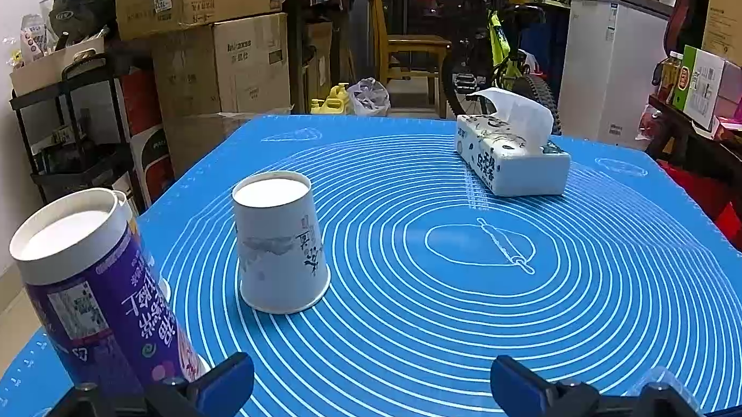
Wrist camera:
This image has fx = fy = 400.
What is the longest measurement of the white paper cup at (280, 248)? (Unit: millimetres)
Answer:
roughly 97mm
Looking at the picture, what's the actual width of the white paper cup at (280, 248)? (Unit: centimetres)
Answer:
roughly 5.5cm
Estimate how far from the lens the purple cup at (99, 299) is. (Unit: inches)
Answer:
roughly 5.1in
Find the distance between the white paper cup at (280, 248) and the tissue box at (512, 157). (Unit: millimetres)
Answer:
roughly 255mm
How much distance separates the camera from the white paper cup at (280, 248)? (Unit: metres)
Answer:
roughly 0.242m
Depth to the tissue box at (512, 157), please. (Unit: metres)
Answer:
roughly 0.376m
